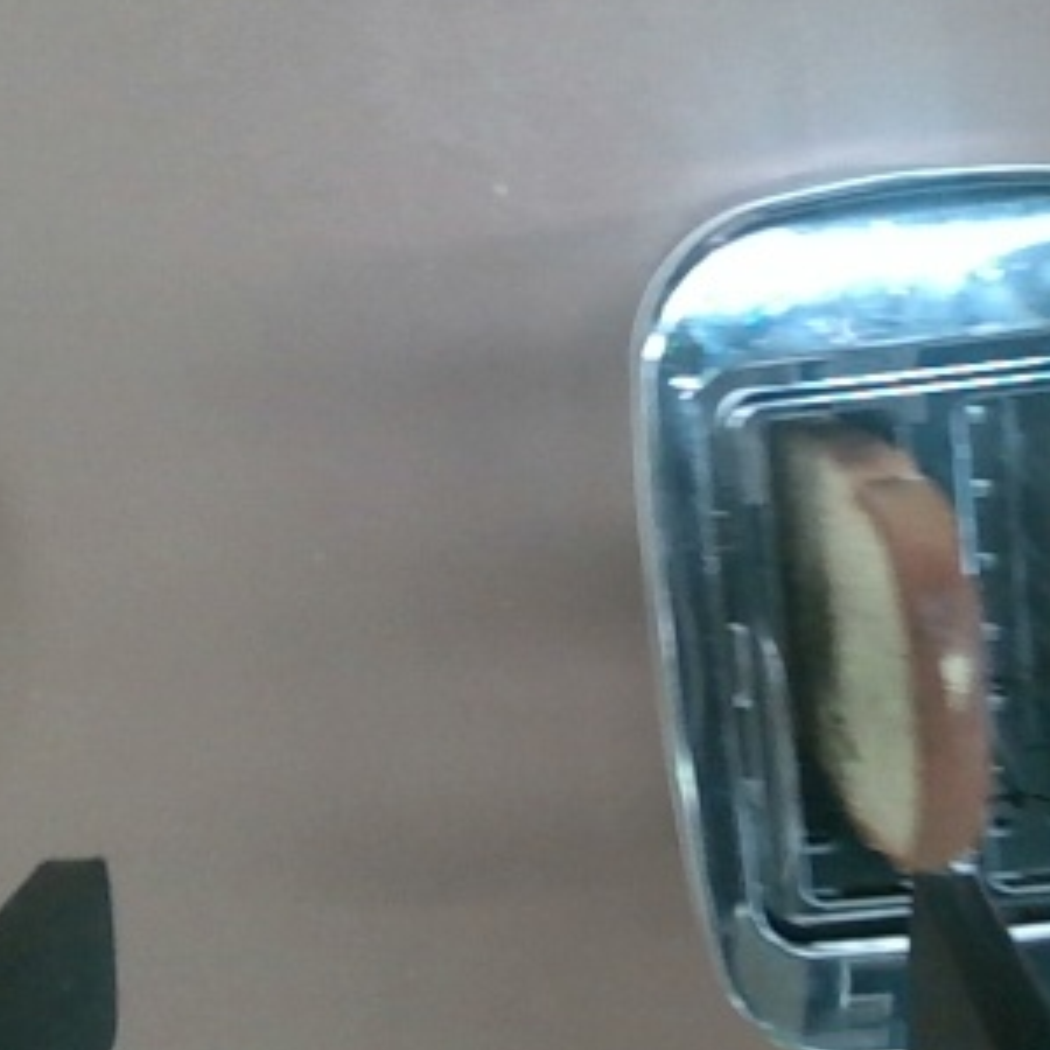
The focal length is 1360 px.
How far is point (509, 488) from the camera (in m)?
0.553
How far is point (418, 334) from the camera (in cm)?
54.5
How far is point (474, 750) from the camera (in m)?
0.572
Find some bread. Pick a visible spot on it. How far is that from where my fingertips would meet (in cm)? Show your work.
Where the fingertips would meet: pixel (525, 901), depth: about 16.4 cm
Bread: pixel (890, 649), depth: about 32.8 cm
Forward = object depth - fingertip depth = 32.8 - 16.4 = 16.4 cm
Right of the fingertips: about 7.8 cm
Down from the fingertips: about -0.1 cm
Straight-line distance = sqrt(forward^2 + right^2 + down^2) = sqrt(16.4^2 + 7.8^2 + (-0.1)^2) = 18.2 cm
